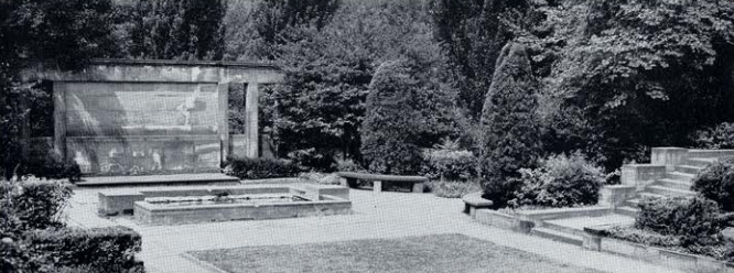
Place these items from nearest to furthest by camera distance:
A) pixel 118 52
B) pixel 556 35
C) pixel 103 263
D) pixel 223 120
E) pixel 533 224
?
pixel 103 263 < pixel 533 224 < pixel 556 35 < pixel 223 120 < pixel 118 52

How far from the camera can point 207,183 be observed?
28828 mm

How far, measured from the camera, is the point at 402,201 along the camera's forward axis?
24.4 meters

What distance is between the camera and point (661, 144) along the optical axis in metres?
24.5

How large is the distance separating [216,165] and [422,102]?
26.2ft

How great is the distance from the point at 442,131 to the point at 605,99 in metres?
6.91

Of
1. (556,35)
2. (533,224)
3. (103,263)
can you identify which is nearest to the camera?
(103,263)

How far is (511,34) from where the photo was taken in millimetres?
34344

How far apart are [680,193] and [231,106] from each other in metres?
27.8

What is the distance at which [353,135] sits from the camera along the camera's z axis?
32.2 m

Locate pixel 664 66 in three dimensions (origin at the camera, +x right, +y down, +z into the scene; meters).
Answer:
(7.85, -1.85, 22.97)

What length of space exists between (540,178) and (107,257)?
1158 cm

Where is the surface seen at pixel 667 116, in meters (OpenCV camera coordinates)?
(8.72, -0.59, 25.25)

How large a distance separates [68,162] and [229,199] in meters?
9.50

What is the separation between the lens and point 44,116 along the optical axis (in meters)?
34.0

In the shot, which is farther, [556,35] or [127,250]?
[556,35]

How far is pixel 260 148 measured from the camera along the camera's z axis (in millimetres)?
33344

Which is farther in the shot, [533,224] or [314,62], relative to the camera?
[314,62]

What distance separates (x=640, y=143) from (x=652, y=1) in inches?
156

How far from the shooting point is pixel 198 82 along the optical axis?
31.5m

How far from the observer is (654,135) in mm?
24734

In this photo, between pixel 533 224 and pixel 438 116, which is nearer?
pixel 533 224

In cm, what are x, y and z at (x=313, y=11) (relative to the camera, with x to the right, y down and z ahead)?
(-273, -640, 4447)
